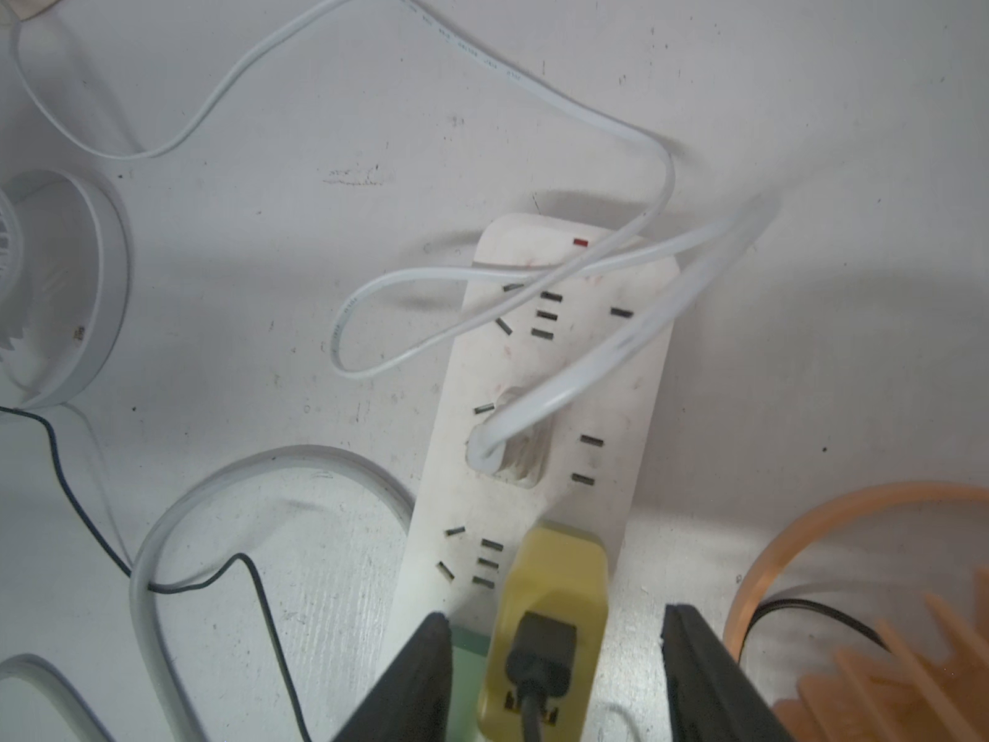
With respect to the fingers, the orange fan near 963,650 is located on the right.
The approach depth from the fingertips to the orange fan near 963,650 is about 0.019 m.
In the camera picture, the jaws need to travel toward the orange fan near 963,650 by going down.
